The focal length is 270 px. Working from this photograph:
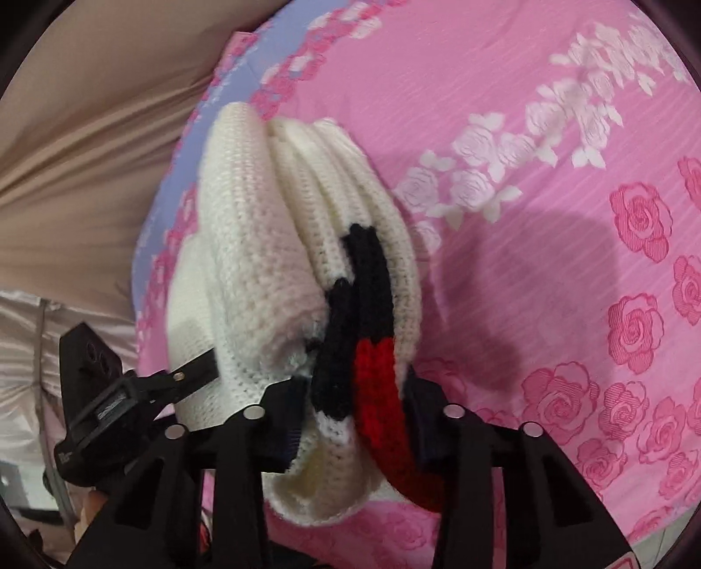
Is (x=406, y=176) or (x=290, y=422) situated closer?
(x=290, y=422)

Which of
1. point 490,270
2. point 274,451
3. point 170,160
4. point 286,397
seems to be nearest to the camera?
point 274,451

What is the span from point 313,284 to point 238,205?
0.160ft

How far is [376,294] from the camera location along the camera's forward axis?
0.104 metres

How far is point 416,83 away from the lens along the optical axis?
134 mm

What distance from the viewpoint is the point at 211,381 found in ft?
0.520

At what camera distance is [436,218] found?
5.04 inches

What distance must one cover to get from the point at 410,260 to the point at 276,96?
0.263 m

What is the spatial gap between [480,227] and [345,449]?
0.109 meters

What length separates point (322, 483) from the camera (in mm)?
81

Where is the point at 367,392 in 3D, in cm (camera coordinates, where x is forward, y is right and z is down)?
(8.6, 0.5, 3.2)

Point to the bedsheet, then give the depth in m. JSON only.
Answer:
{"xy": [548, 219], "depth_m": 0.094}

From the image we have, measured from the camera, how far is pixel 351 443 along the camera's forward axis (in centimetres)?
8.3

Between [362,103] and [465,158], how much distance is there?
9.3 centimetres

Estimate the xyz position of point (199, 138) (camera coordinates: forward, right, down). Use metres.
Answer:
(0.376, -0.274, -0.282)

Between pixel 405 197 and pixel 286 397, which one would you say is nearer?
pixel 286 397

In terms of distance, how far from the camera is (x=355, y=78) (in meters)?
0.166

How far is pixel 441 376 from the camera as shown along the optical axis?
4.84 inches
